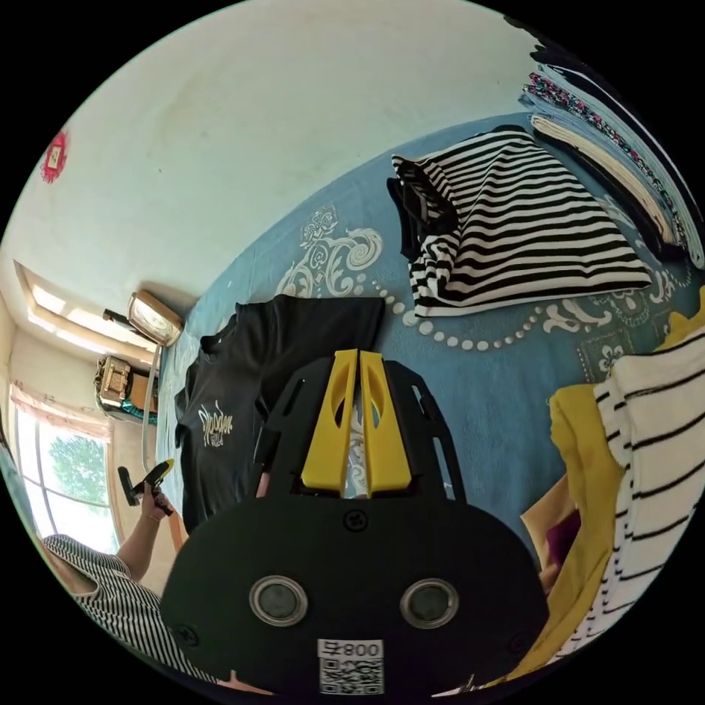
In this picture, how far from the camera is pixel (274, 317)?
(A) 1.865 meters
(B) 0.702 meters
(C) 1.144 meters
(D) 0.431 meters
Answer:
(D)
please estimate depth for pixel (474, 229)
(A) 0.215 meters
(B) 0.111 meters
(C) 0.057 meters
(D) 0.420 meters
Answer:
(A)
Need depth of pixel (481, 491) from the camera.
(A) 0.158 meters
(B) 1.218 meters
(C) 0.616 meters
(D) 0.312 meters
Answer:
(A)
